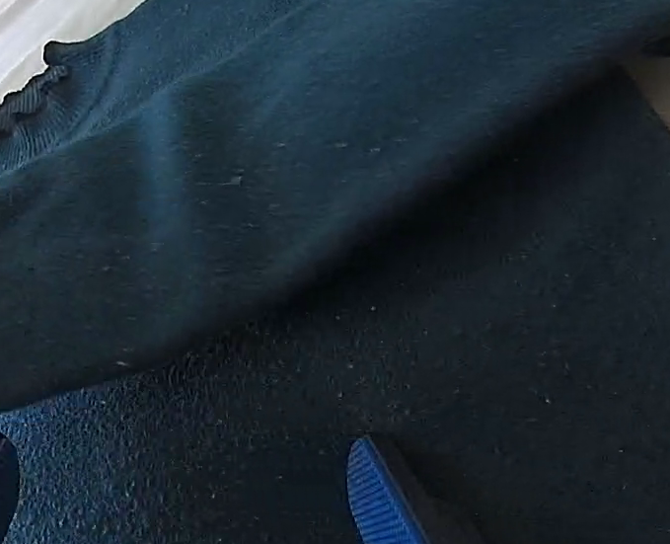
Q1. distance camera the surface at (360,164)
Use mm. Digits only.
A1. 144

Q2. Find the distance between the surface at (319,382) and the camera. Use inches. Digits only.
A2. 5.6

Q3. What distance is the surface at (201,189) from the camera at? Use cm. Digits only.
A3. 15.2

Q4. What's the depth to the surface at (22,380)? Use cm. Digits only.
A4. 13.7

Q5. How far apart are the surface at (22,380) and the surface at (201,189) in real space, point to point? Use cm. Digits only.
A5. 6.8

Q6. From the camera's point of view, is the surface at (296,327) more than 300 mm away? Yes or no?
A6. No.

